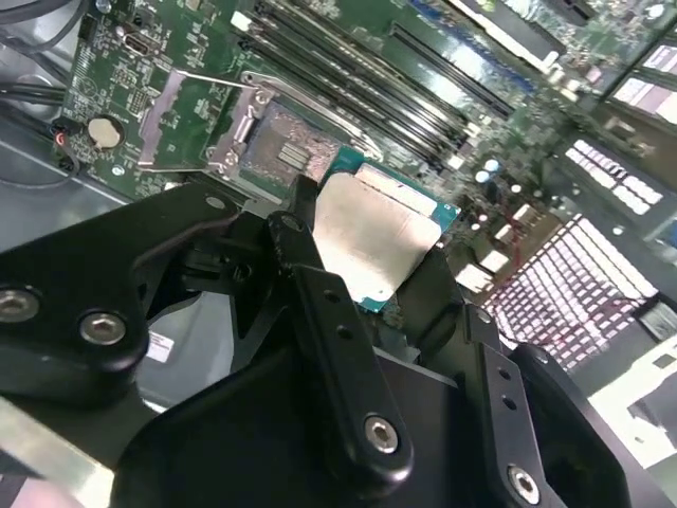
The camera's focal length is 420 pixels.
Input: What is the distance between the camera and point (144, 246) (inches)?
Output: 3.2 inches.
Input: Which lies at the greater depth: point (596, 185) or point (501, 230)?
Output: Point (501, 230).
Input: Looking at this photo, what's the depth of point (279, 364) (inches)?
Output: 3.1 inches.
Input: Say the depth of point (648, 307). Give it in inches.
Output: 7.0 inches.
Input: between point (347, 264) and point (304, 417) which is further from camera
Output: Point (347, 264).
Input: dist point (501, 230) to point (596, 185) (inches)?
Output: 2.9 inches.
